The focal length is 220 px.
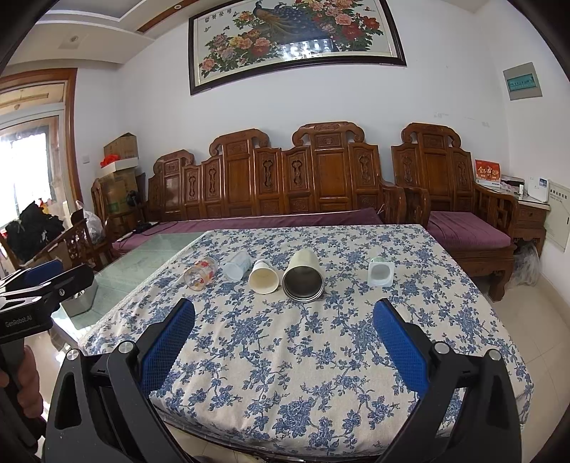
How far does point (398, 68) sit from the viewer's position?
3.630 ft

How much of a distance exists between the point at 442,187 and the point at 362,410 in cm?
159.0

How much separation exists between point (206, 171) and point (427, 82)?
1.980 meters

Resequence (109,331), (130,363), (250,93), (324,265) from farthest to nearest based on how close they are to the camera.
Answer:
1. (250,93)
2. (324,265)
3. (109,331)
4. (130,363)

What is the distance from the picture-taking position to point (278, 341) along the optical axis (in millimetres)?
376

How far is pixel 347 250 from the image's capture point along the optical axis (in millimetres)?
689

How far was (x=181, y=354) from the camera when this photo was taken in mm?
347

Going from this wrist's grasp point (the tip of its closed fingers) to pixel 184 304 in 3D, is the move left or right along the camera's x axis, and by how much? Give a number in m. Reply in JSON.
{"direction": "left", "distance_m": 0.052}

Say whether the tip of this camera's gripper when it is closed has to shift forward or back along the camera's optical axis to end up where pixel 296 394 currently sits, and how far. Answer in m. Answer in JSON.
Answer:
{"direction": "forward", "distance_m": 0.136}

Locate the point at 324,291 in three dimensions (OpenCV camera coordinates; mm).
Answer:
(96, 122, 502)

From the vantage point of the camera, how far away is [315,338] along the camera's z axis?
37.1 centimetres

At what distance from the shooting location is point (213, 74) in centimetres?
142.3

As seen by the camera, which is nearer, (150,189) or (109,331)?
(109,331)

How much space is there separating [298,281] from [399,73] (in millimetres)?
1720

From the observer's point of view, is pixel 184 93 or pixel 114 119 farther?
pixel 114 119

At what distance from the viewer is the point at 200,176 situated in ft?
5.719

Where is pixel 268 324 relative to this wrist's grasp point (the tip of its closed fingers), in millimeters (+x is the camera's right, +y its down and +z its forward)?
(-31, 135, 292)

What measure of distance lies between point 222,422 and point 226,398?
0.045 meters

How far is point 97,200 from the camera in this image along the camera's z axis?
1.571m

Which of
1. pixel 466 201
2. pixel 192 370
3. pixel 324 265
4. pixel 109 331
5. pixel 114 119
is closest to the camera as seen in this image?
pixel 192 370

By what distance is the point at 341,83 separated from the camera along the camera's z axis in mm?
1283

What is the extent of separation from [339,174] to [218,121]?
3.566ft

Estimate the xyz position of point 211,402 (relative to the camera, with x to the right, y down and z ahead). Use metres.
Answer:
(-0.111, 0.250, 0.256)

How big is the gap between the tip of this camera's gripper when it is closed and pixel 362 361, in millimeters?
271

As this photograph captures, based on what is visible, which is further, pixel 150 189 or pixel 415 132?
pixel 150 189

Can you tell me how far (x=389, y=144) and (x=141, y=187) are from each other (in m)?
2.372

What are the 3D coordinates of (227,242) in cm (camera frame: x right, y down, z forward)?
(-22.8, 0.9, 87.6)
